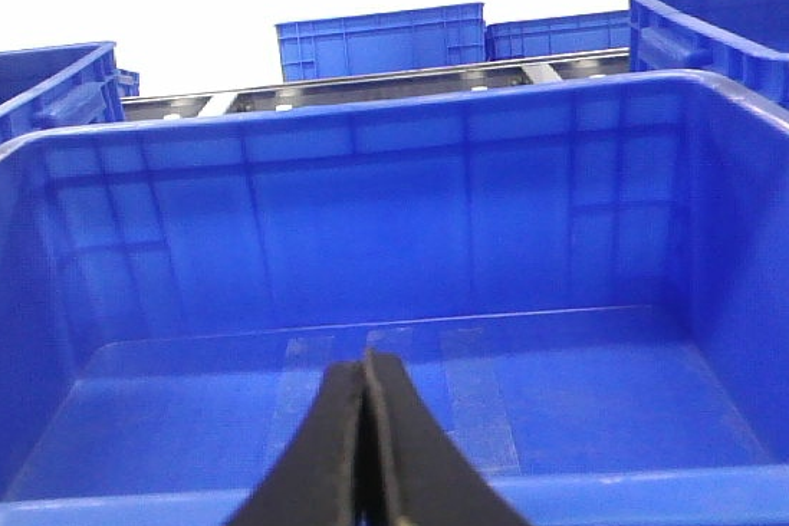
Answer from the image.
The distance separating the blue box at (579, 256) from the fingertips is 38.1 cm.
